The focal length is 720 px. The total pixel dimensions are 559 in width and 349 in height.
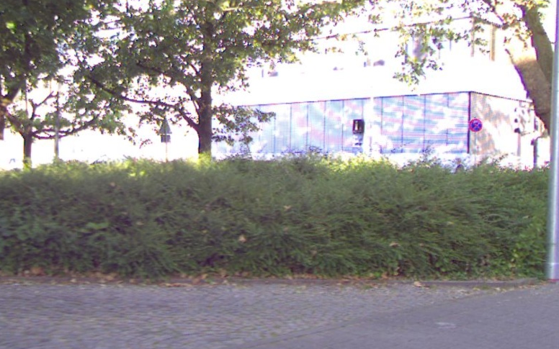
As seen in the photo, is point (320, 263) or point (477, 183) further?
point (477, 183)

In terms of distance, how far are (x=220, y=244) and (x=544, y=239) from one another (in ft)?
14.8

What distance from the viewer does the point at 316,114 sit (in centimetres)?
4534

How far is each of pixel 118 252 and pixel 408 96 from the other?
34915 mm

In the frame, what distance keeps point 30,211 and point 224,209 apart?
8.34 ft

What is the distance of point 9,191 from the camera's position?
908cm

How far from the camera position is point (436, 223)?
10046 mm

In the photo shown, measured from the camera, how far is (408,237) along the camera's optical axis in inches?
380

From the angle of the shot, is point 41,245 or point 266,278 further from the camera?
point 266,278

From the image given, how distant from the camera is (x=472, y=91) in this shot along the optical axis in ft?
131

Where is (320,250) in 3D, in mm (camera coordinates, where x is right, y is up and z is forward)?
(474, -906, 9265)

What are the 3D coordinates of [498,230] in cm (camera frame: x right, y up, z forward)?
(285, -73, 1060)

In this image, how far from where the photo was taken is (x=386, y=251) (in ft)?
31.1

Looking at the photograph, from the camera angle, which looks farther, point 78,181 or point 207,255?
point 78,181

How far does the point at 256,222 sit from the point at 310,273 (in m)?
0.91

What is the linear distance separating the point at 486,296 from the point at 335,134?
36.0 meters

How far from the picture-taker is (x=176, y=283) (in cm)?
852

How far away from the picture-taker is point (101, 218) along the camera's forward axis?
29.0 ft

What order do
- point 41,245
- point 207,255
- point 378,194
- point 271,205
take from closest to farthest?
point 41,245 < point 207,255 < point 271,205 < point 378,194

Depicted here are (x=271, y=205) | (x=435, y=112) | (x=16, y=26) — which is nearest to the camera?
(x=271, y=205)

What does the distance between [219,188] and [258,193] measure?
0.53 meters

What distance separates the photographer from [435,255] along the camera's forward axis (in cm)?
1006

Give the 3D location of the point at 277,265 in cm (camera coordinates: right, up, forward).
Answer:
(-4, -109, 913)
